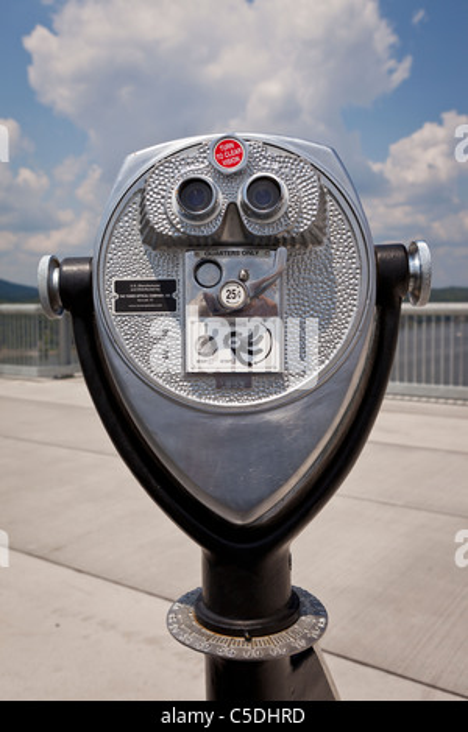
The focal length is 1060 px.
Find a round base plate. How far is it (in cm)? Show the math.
Position in the image: (248, 645)
Endpoints: (169, 629), (323, 633)
Size in the image = sqrt((323 - 169)**2 + (633 - 629)**2) = 154 px
Physical size ~ 15.9 cm
Depth = focal length * physical size / size in the image = 1060 * 15.9 / 154 = 109.4 cm
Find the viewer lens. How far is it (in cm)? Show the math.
Position in the image: (264, 198)
Endpoints: (264, 176), (264, 220)
Size in the image = 220 - 176 = 44 px
Physical size ~ 4.3 cm
Depth = focal length * physical size / size in the image = 1060 * 4.3 / 44 = 103.6 cm
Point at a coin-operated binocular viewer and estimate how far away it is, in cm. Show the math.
Position in the image: (241, 373)
Endpoints: (226, 139), (264, 700)
Size in the image = sqrt((264 - 226)**2 + (700 - 139)**2) = 562 px
Physical size ~ 56.0 cm
Depth = focal length * physical size / size in the image = 1060 * 56.0 / 562 = 105.6 cm
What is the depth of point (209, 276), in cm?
105.1
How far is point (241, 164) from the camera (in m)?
1.050
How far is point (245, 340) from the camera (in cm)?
104.2
